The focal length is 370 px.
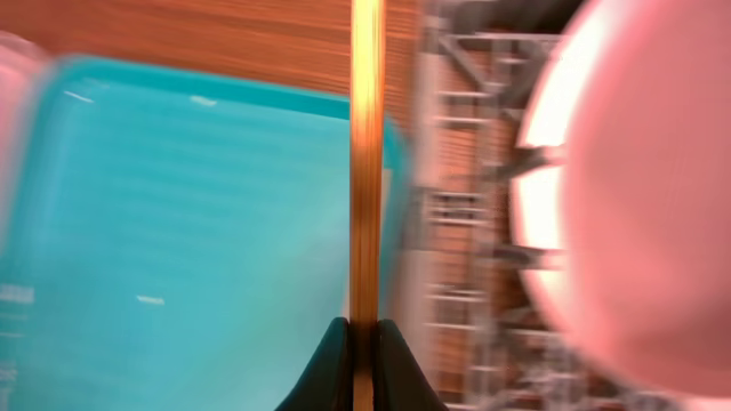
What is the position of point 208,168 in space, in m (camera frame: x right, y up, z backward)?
(-0.120, 0.028, -0.288)

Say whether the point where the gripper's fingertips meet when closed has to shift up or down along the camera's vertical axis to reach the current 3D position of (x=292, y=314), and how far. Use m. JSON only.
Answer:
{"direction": "down", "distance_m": 0.047}

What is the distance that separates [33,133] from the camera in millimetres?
298

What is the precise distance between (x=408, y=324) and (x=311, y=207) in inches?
4.34

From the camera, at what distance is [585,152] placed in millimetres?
179

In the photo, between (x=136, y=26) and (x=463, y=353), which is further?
(x=136, y=26)

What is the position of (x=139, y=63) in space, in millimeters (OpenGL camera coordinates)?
(-182, 115, -301)

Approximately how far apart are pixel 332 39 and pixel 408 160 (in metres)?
0.114

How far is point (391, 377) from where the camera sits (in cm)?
6.4

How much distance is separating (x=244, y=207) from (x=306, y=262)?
0.208 ft

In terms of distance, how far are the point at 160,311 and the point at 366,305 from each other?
0.849 ft

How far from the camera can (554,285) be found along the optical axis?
0.599 feet

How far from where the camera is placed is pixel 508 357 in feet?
0.829

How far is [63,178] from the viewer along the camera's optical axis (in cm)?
29.8

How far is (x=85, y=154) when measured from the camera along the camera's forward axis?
0.978 feet

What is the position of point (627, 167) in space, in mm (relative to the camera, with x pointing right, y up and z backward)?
(122, 17, -169)

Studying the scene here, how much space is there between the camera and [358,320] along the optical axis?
85mm

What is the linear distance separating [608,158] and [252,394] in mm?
273

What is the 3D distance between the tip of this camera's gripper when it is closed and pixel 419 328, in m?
0.181

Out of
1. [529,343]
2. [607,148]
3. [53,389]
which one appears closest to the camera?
[607,148]

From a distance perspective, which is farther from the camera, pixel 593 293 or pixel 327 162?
pixel 327 162

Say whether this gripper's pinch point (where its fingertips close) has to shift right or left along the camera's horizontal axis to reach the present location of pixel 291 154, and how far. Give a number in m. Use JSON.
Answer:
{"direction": "left", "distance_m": 0.053}

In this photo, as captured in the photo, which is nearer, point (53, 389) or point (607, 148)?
point (607, 148)

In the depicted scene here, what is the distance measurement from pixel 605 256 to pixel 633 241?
13 millimetres

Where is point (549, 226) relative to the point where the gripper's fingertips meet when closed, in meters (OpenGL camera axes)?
(0.095, 0.023, -0.092)

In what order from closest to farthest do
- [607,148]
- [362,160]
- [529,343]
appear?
1. [362,160]
2. [607,148]
3. [529,343]

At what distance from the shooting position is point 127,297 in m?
0.286
